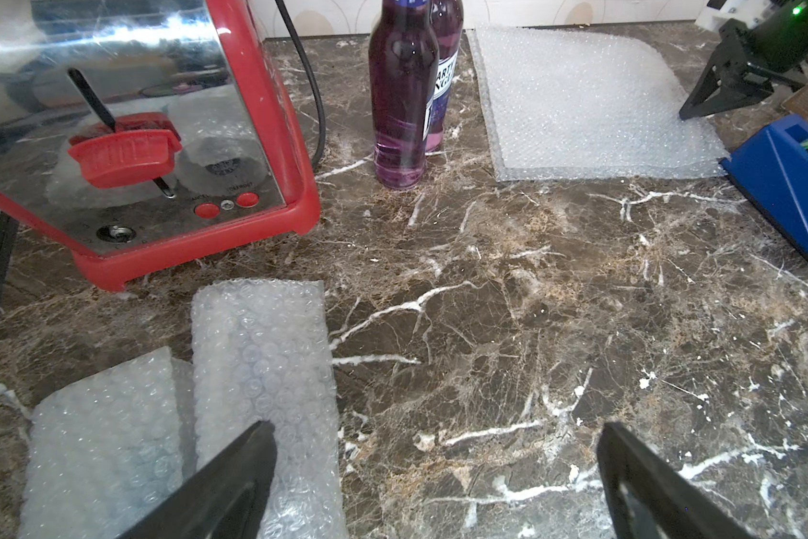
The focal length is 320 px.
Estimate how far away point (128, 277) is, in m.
0.244
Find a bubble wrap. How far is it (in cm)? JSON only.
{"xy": [260, 340], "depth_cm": 19.9}
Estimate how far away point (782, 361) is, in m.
0.317
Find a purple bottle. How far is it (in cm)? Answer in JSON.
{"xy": [404, 42], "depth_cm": 22.1}
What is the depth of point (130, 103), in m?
0.168
